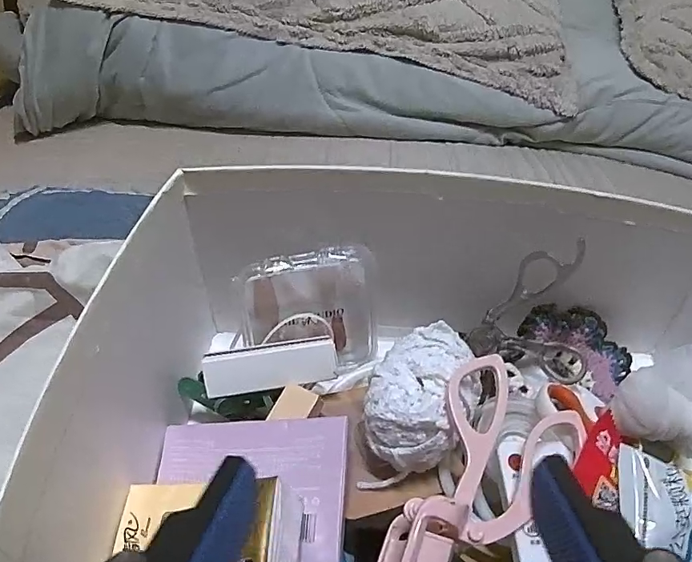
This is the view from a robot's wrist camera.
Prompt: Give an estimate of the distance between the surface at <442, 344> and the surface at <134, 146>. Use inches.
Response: Around 17.7 inches, point to point.

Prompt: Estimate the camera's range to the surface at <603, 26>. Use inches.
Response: 25.2 inches or so.

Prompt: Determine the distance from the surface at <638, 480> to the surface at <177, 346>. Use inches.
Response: Estimated: 8.9 inches.

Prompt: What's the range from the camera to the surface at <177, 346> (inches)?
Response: Approximately 9.3 inches.

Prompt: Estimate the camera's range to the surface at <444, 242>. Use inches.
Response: Depth: 9.6 inches.

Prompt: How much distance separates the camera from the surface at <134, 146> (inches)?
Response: Its depth is about 20.2 inches.

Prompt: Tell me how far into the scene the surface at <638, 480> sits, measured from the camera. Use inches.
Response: Its depth is about 6.8 inches.

